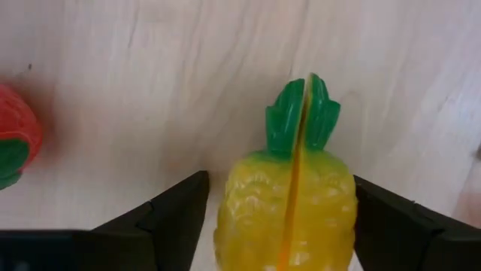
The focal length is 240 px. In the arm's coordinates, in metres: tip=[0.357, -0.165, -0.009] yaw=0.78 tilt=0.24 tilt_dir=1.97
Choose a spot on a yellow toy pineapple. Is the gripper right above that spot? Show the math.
Yellow toy pineapple: pixel (289, 203)
Going straight down, the gripper lands at: (265, 180)
Offset right in the picture ≈ -0.001 m
Offset up in the picture ≈ 0.006 m, after correcting for the viewing angle (in raw pixels, the point is below the landing spot)
Picture right, in the arm's axes = (cos(yaw), sin(yaw)) = (cos(0.78), sin(0.78)) = (0.711, 0.703)
Picture up, in the arm's axes = (-sin(yaw), cos(yaw)) = (-0.703, 0.711)
Move = offset right × picture right + offset up × picture up = -0.001 × (0.711, 0.703) + 0.006 × (-0.703, 0.711) = (-0.005, 0.004) m
Target = tip + move = (0.357, -0.165) + (-0.005, 0.004) = (0.352, -0.161) m
Distance to move = √((-0.005)² + 0.004²) = 0.006 m
Lined up (within 0.02 m)? 0.006 < 0.02, so yes
